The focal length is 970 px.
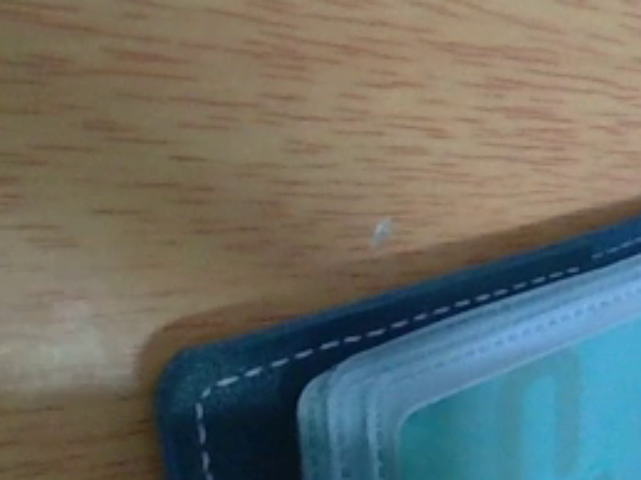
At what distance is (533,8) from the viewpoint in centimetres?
11.1

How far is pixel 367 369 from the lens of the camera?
99 mm

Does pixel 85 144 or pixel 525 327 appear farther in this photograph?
pixel 525 327

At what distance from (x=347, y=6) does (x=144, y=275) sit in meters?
0.03

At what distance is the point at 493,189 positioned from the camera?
11.5 cm

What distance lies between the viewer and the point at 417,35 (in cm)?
10.3

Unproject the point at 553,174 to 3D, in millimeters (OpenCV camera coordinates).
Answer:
(29, -8, 120)

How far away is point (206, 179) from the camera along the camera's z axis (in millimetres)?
94

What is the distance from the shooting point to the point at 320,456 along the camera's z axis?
9.9 cm

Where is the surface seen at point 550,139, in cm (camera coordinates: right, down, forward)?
(2.8, -1.2, 11.8)

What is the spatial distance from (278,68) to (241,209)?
0.01m

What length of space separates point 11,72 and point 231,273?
0.03 m

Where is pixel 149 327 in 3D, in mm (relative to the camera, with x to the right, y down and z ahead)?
(-16, 8, 95)

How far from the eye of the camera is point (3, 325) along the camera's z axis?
0.287 feet

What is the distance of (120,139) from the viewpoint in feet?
0.29

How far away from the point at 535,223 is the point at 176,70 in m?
0.05

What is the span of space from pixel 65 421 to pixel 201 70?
0.04 metres

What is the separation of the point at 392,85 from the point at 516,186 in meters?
0.02

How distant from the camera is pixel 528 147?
0.382 feet

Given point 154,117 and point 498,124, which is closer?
point 154,117

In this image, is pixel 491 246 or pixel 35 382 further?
pixel 491 246
